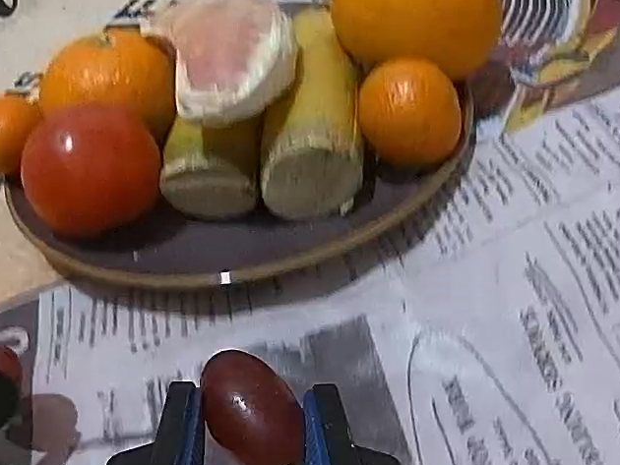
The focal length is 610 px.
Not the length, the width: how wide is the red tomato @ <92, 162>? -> approximately 4.8cm
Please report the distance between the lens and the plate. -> approximately 20.9cm
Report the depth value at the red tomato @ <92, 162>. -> approximately 18.8cm
